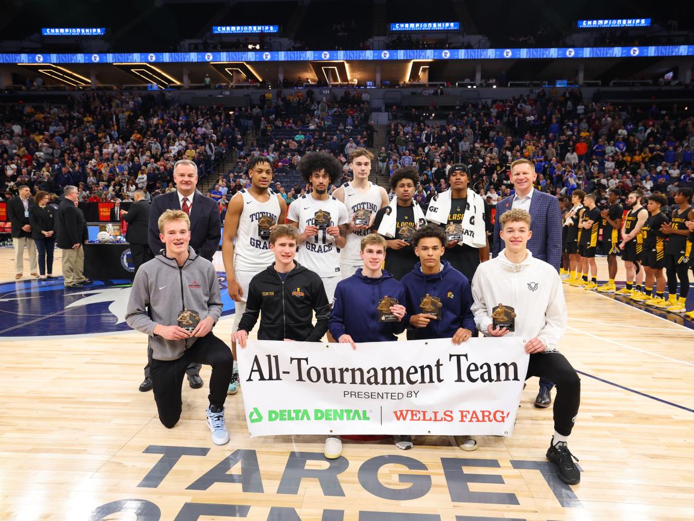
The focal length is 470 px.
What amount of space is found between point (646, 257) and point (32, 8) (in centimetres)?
4215

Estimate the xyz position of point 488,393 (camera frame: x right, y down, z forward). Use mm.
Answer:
(960, 900, 3131)

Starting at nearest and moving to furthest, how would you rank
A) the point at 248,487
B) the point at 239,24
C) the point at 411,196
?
the point at 248,487
the point at 411,196
the point at 239,24

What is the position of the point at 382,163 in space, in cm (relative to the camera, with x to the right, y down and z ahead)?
(145, -398, 1916)

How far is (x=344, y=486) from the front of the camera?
2.72m

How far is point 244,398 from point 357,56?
91.1ft

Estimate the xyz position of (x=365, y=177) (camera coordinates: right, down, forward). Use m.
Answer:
(0.17, -0.76, 4.27)

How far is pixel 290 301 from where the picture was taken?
347 centimetres

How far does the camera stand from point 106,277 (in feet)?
29.7

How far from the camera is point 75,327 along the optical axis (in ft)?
20.2

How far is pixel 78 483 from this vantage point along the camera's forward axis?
2762mm

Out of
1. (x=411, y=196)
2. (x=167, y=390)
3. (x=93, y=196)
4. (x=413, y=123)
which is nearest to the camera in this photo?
(x=167, y=390)

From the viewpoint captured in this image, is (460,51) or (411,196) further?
(460,51)

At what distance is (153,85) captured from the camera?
31.2 m

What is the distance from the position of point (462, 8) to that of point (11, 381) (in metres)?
37.1

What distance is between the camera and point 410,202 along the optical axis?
404 centimetres

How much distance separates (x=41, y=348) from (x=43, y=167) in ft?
57.2

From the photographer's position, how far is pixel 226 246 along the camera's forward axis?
401 centimetres

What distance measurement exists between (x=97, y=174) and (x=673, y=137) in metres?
24.9

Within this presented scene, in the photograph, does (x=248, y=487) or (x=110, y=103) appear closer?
(x=248, y=487)

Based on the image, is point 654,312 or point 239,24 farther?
point 239,24

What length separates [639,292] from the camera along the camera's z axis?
336 inches

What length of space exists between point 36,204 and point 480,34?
97.6 feet
